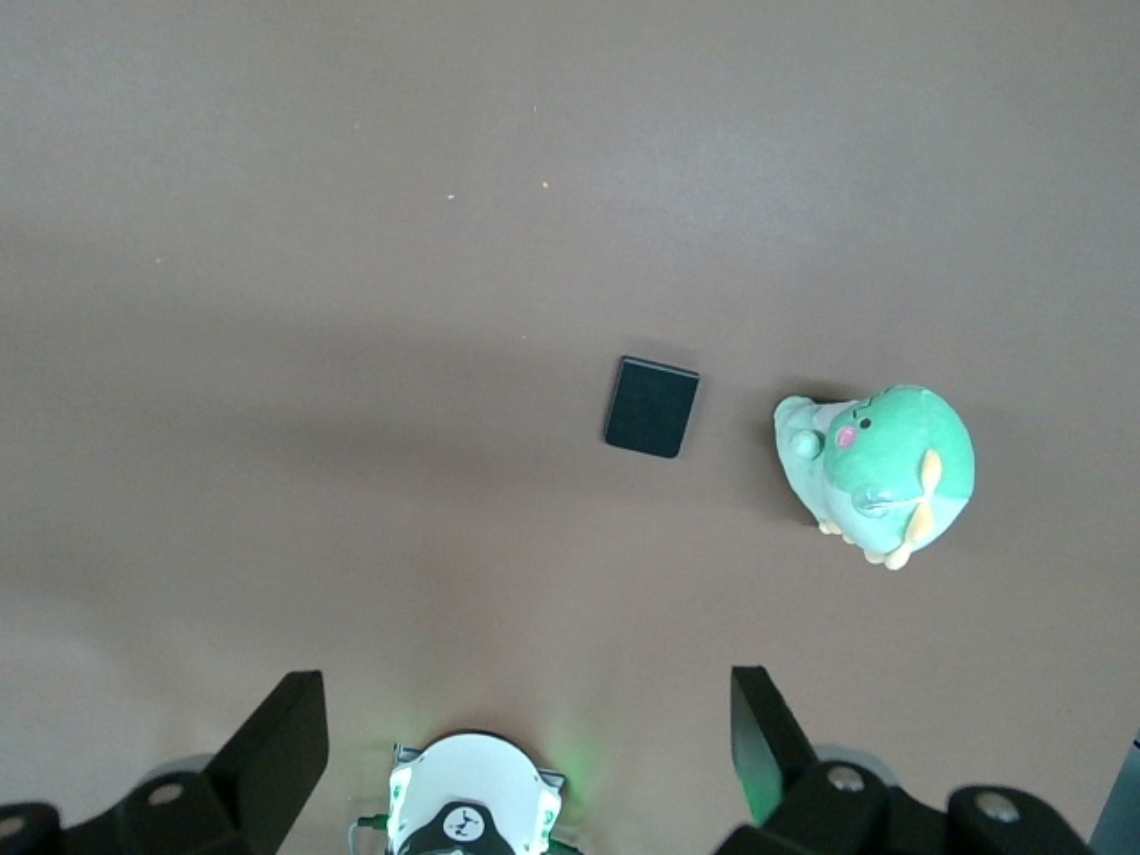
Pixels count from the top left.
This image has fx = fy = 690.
<question>If the photo is rotated 180 degrees, on which side of the phone does the green toy appear, right or left?</question>
<answer>left</answer>
<question>Counting pixel columns from the left edge, does the phone sit in a lower-numbered column than the green toy?</question>
<answer>yes</answer>
